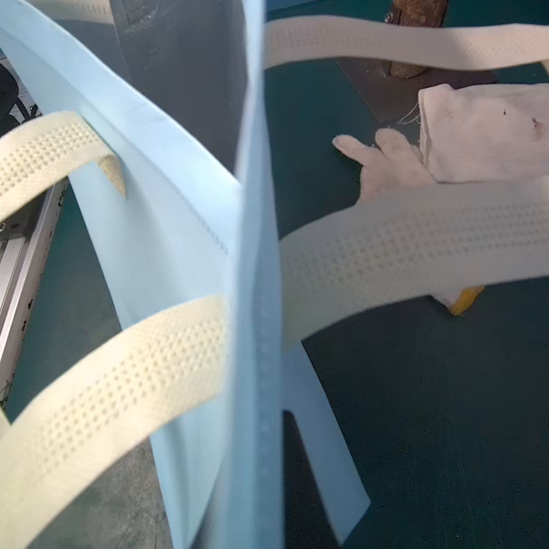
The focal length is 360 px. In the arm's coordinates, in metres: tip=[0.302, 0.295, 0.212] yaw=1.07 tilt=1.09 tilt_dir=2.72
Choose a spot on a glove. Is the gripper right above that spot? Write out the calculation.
Glove: pixel (393, 163)
Where the gripper would land: (290, 486)
Error right in the image ≈ 0.124 m
Error up in the image ≈ 0.264 m
Image right, in the arm's axes = (cos(yaw), sin(yaw)) = (cos(1.07), sin(1.07)) = (0.480, 0.877)
Image up, in the arm's axes = (-sin(yaw), cos(yaw)) = (-0.877, 0.480)
Move = error right × image right + error up × image up = 0.124 × (0.480, 0.877) + 0.264 × (-0.877, 0.480) = (-0.172, 0.235) m
New position = tip + move = (0.302, 0.295) + (-0.172, 0.235) = (0.130, 0.530) m
Distance to move = √((-0.172)² + 0.235²) = 0.291 m
Lined up (within 0.02 m)? 0.291 ≥ 0.02, so no
